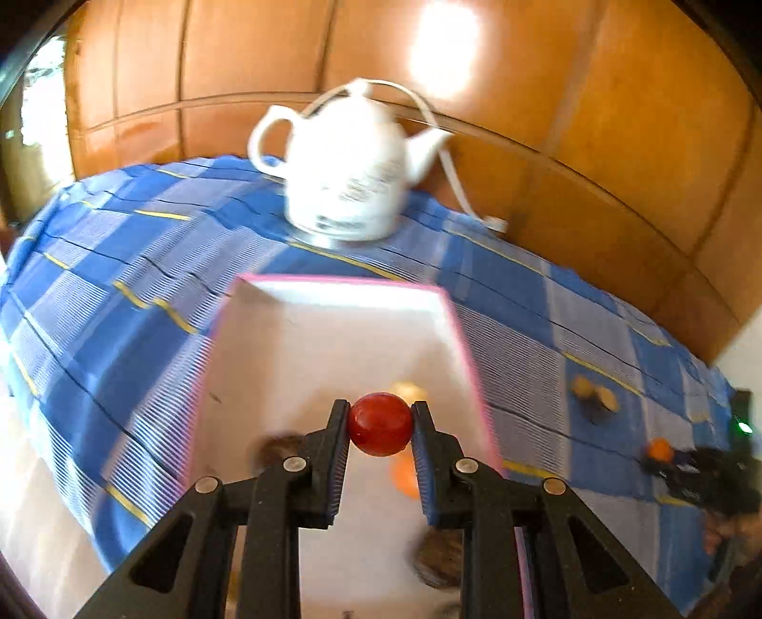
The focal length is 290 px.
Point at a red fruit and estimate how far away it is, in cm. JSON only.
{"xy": [379, 422], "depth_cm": 10.0}
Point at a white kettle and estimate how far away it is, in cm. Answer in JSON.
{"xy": [350, 166], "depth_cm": 26.0}
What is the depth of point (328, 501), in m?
0.065
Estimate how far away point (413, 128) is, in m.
0.376
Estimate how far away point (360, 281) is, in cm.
25.1
